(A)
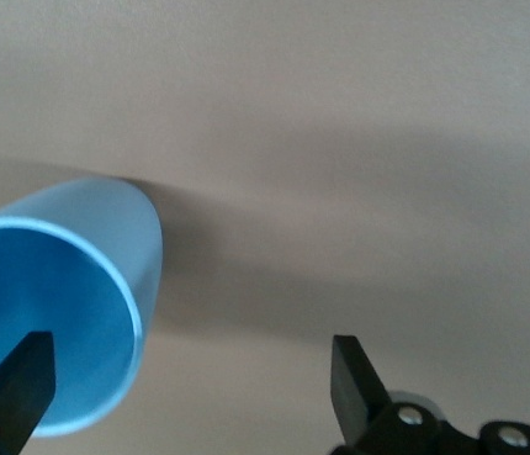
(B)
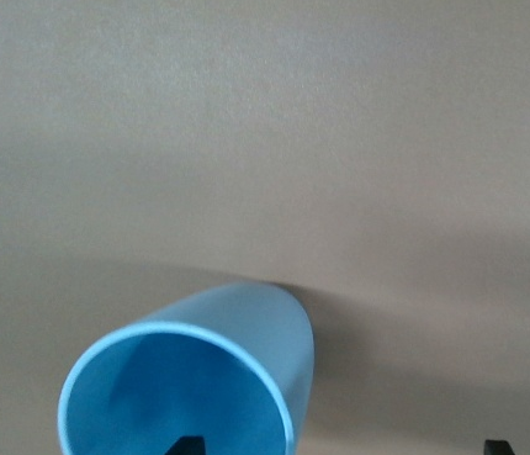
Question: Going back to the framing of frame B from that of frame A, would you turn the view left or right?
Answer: left

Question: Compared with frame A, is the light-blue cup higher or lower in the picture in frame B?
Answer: lower

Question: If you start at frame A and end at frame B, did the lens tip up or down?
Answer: up

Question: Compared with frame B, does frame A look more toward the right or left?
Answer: right

